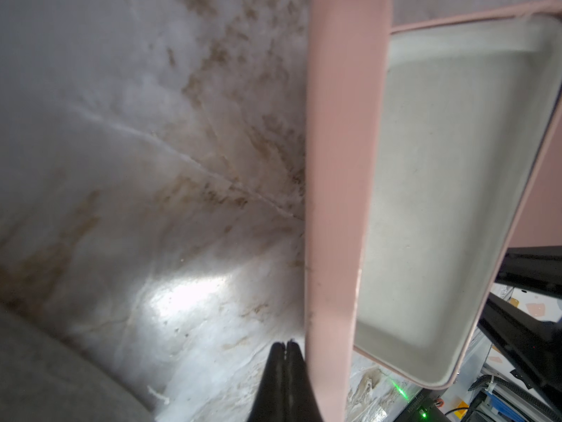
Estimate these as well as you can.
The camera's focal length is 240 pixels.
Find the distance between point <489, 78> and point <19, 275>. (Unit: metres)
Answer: 0.163 m
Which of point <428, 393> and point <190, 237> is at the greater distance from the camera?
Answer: point <428, 393>
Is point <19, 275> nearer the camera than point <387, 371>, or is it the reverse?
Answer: point <19, 275>
